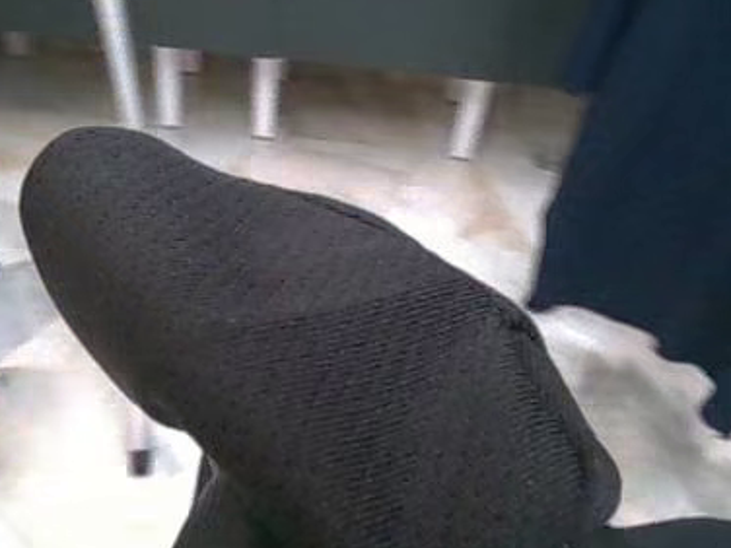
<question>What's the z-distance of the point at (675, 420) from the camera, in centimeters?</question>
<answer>Approx. 108.7 centimetres.</answer>
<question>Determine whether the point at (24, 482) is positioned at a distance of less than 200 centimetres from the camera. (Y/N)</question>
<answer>Y.</answer>
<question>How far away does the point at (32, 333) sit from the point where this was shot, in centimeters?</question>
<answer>Approx. 106.9 centimetres.</answer>
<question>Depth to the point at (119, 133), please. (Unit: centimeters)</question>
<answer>Approx. 8.4 centimetres.</answer>
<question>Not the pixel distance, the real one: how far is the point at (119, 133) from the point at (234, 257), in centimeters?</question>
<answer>Approx. 2.6 centimetres.</answer>
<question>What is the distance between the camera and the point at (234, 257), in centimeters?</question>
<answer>Approx. 6.9 centimetres.</answer>
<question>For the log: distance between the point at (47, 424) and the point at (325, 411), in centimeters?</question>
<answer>Approx. 100.4 centimetres.</answer>
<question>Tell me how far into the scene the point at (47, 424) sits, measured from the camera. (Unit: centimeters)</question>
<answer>Approx. 95.8 centimetres.</answer>
